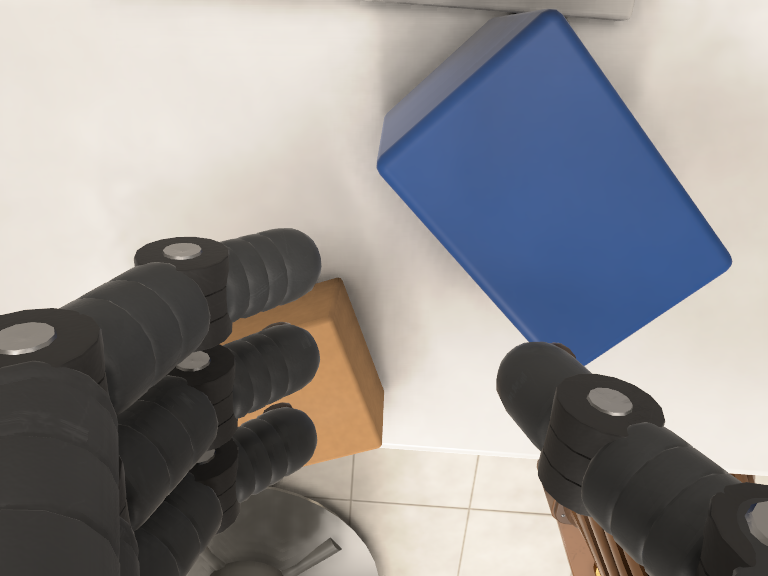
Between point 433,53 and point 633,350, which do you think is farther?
point 633,350

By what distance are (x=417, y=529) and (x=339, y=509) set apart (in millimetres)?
223

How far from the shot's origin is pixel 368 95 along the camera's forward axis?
1.058 feet

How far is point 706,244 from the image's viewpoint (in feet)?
0.711

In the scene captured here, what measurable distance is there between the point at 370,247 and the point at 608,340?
16.5 centimetres

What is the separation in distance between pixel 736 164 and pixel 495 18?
6.49 inches

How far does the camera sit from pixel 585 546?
1.296 meters

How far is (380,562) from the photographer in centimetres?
166.6

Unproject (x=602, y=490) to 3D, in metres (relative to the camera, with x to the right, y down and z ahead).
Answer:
(0.037, 0.034, 0.099)

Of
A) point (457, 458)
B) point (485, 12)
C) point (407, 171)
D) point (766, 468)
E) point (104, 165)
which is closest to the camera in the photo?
point (407, 171)

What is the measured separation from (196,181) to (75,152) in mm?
70

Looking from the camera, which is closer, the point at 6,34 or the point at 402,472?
the point at 6,34

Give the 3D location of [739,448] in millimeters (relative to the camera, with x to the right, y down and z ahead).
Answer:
(249, 112, 411)

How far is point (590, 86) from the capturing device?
0.196 m

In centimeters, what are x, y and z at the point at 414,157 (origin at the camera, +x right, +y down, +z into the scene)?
(1.1, -4.6, 20.6)

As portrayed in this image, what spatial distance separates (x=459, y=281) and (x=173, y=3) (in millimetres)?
221

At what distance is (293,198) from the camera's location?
0.347m

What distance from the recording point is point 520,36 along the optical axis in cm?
19.2

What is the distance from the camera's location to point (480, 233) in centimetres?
21.7

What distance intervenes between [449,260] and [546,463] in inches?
9.91

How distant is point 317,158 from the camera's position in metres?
0.337

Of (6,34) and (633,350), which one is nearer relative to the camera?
(6,34)

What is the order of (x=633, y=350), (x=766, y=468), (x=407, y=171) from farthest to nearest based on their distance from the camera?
(x=766, y=468)
(x=633, y=350)
(x=407, y=171)
